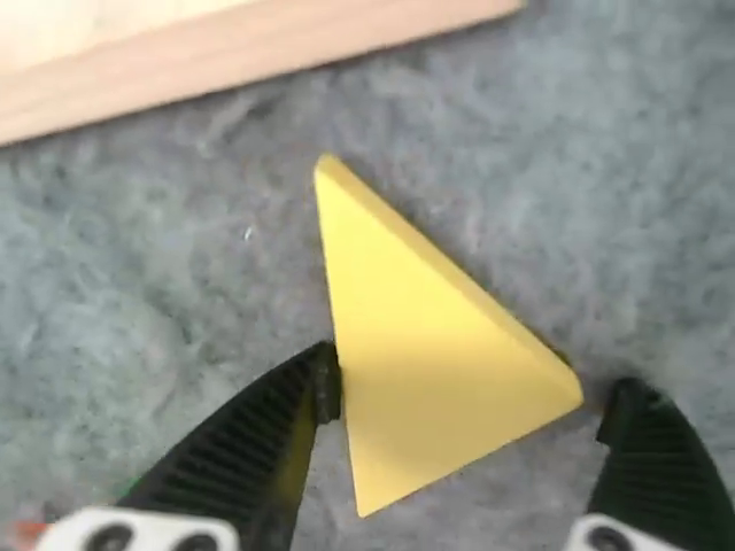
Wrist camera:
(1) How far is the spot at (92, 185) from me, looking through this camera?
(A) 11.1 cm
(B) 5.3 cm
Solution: A
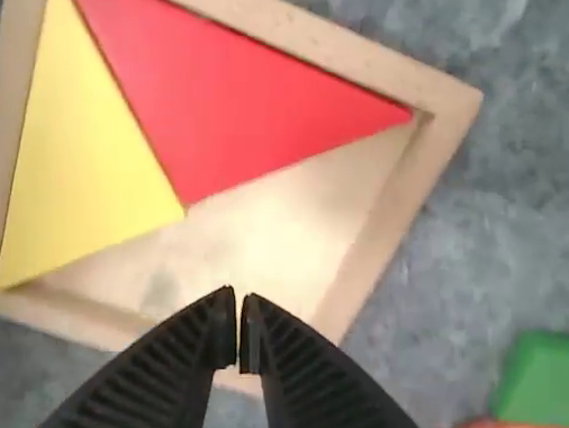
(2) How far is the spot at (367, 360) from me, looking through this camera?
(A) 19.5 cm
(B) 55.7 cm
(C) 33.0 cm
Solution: A
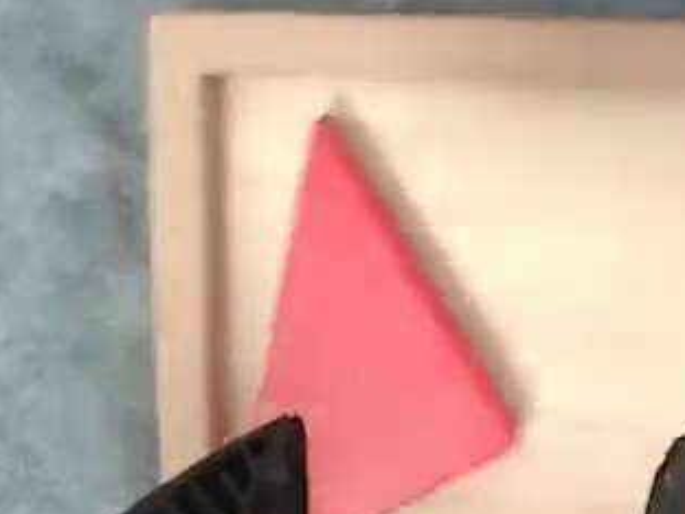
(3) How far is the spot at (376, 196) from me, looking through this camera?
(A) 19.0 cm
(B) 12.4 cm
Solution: A
